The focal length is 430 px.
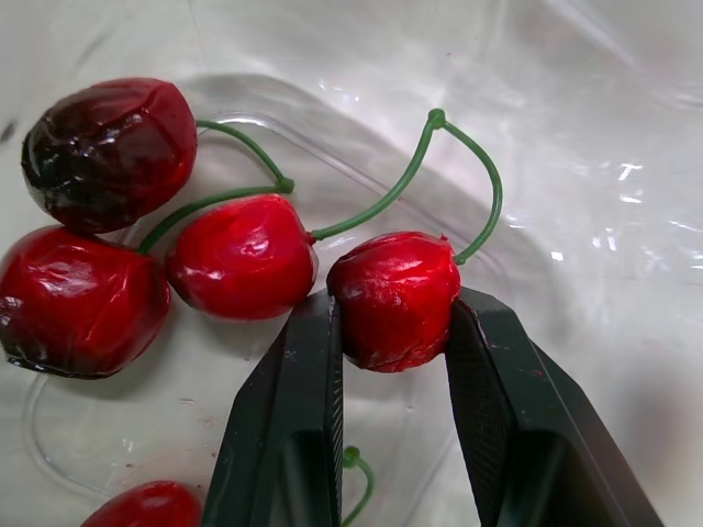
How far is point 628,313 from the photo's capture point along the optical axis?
13.0cm

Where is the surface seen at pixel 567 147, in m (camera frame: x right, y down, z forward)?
(0.062, -0.034, 0.124)

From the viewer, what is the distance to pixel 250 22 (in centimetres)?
10.9

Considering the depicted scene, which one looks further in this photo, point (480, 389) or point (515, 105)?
point (515, 105)

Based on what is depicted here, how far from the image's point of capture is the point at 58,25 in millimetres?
98

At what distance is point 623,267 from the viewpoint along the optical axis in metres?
0.129

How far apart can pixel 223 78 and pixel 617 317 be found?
0.132 meters

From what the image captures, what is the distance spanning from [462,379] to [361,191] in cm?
5.7

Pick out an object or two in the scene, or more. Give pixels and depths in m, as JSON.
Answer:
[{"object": "cherry", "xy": [393, 289], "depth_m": 0.083}]

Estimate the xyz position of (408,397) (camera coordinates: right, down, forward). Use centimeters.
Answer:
(1.5, 3.7, 12.0)

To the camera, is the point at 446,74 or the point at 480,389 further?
the point at 446,74

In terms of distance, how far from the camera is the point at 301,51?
0.112 meters

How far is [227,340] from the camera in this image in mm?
111

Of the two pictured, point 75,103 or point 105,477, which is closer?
point 75,103

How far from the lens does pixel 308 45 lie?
0.112m

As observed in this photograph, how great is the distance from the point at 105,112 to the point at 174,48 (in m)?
0.036

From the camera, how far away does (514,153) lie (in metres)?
0.122
